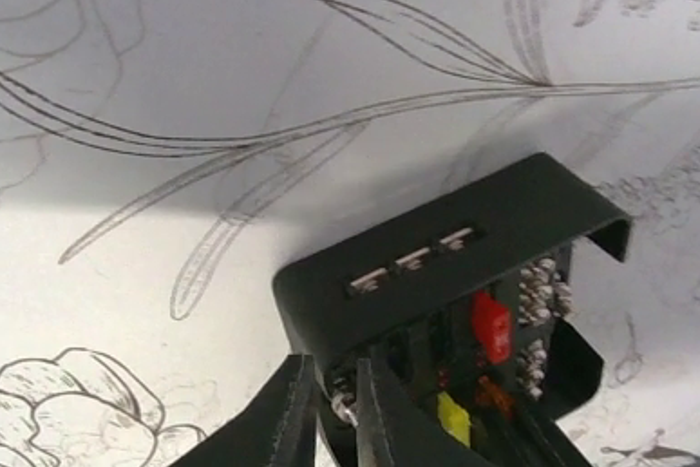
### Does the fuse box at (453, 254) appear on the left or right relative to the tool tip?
Right.

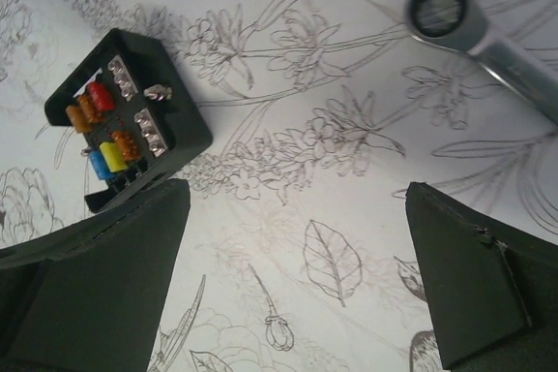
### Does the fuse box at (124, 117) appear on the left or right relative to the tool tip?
Left.

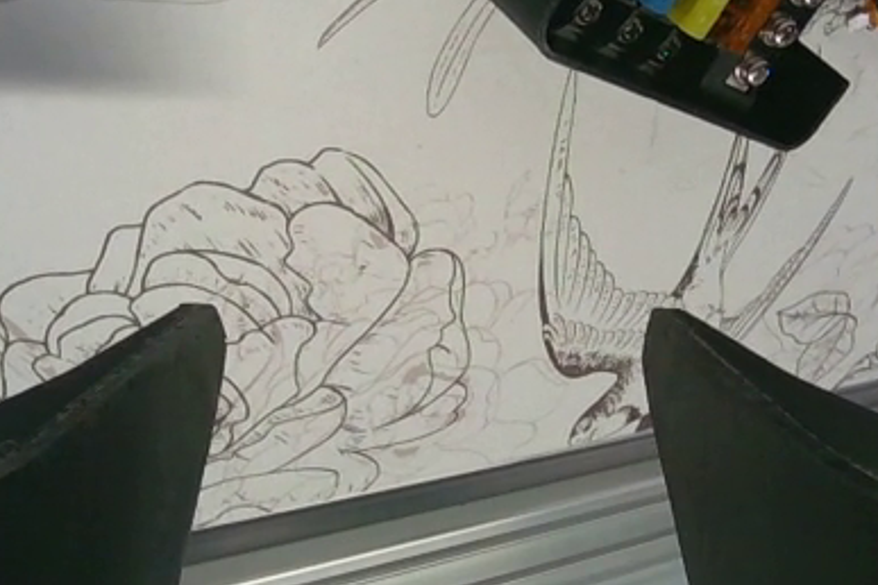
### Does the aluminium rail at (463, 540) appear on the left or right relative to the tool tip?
Right.

